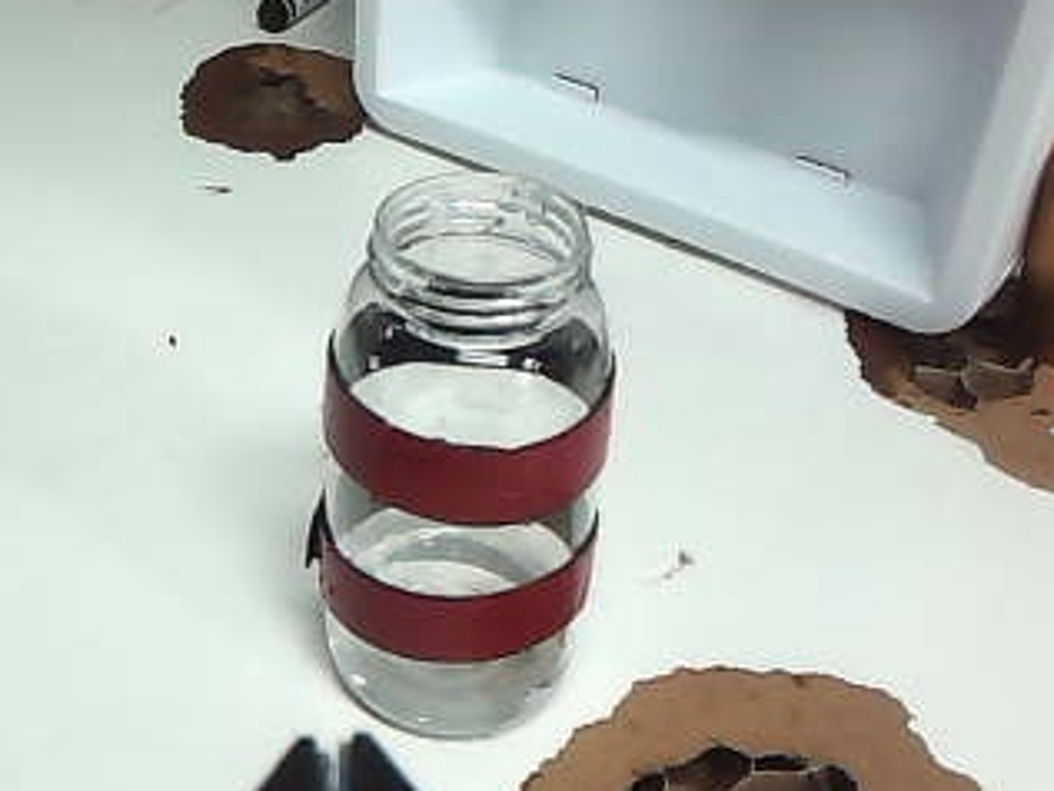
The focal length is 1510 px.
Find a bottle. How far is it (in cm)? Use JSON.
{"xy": [467, 397], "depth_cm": 30.9}
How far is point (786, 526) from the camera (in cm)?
43.1
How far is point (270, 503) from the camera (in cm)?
43.9
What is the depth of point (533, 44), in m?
0.602
